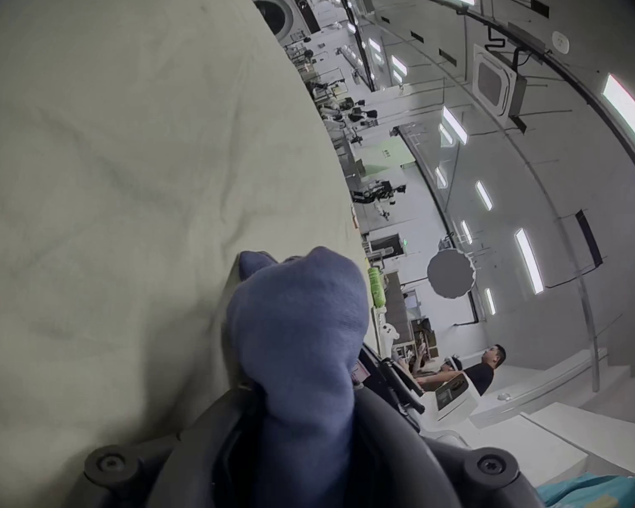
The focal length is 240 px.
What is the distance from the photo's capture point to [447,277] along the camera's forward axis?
11.266 ft

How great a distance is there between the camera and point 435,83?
558.1cm

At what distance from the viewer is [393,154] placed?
17.587ft

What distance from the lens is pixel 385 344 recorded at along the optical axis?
2.472 ft

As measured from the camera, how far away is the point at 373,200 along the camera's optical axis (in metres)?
4.643

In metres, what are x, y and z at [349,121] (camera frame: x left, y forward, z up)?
(-0.698, 4.581, 2.835)

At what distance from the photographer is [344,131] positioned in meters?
4.875

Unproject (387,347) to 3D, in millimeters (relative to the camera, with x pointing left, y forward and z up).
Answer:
(-247, 761, -322)

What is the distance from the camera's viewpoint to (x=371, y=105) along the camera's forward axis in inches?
241.42

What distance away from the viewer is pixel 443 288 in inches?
133.94

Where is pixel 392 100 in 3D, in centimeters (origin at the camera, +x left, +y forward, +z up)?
(-227.3, 599.7, 460.8)

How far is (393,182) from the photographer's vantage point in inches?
202.58
